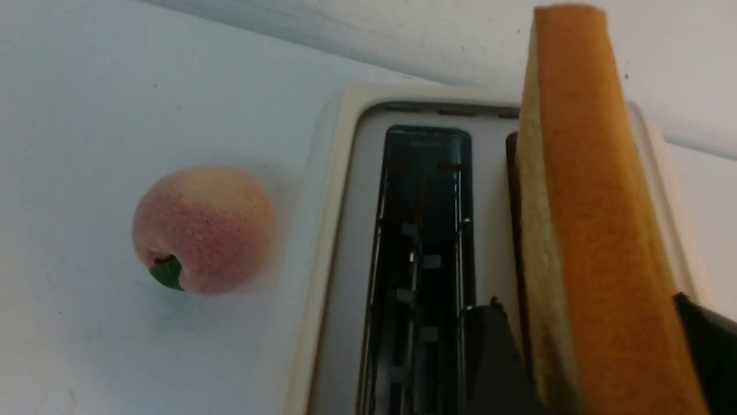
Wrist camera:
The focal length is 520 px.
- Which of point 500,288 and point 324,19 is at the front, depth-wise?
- Going with point 500,288.
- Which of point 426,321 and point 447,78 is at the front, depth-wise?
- Going with point 426,321.
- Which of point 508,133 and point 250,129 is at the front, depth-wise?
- Going with point 508,133.
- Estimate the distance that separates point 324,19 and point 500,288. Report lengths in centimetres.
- It's about 39 cm.
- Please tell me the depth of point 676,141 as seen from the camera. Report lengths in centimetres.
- It's about 42 cm away.
